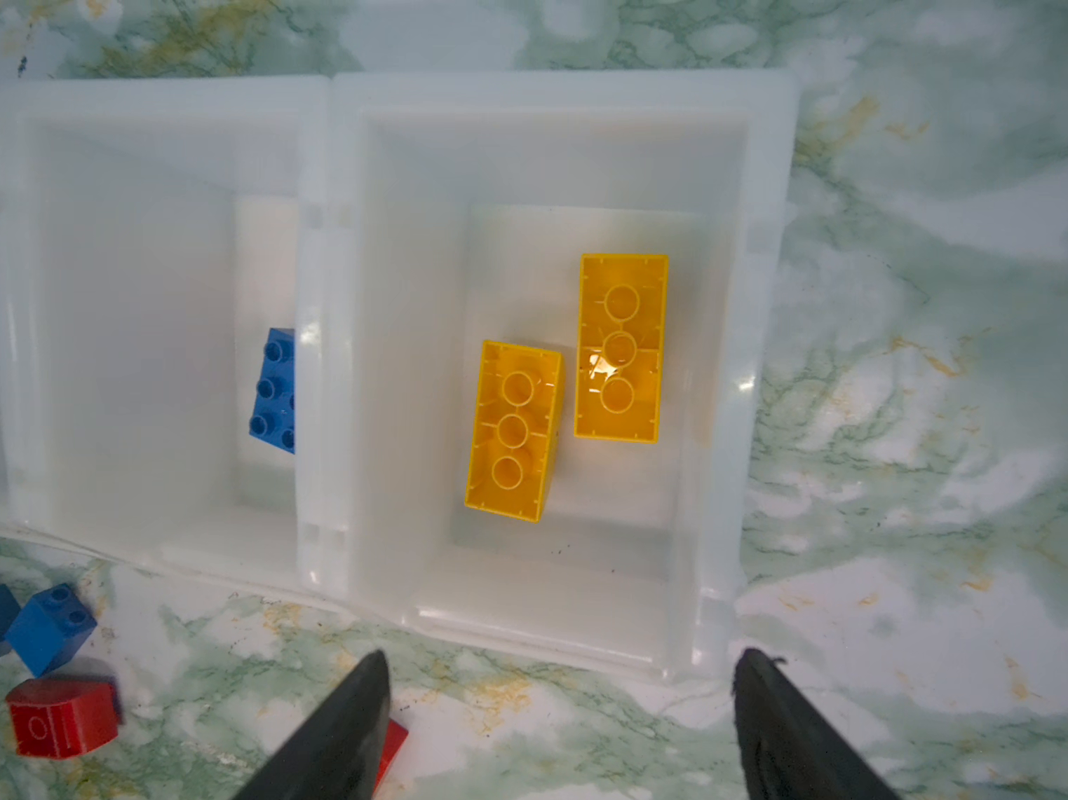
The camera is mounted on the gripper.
Would a hand coming straight in from the right edge of the frame pass the yellow lego near [519, 387]'s horizontal position before reaching the blue block near [52, 625]'s? yes
Would a gripper entering from the left border of the photo reach the blue block near [52, 625] sooner than one entering from the right border? yes
To slide the yellow lego near [519, 387] horizontally in the image until it touches the blue lego near [272, 415], which way does the yellow lego near [519, 387] move, left or right? left
